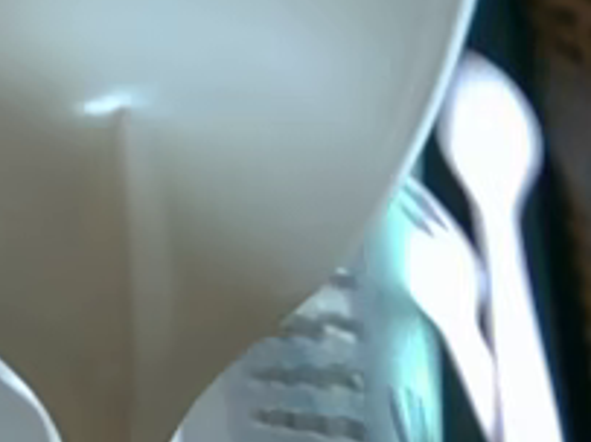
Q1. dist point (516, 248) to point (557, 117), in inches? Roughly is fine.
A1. 2 inches

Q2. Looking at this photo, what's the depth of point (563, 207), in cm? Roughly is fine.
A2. The camera is 35 centimeters from point (563, 207).

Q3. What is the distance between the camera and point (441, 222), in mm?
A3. It's 345 millimeters away.

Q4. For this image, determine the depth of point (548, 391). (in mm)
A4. Somewhere near 347 millimeters.

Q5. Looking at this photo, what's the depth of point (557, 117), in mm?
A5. Around 346 millimeters.

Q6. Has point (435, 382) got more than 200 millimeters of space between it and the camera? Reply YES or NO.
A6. YES

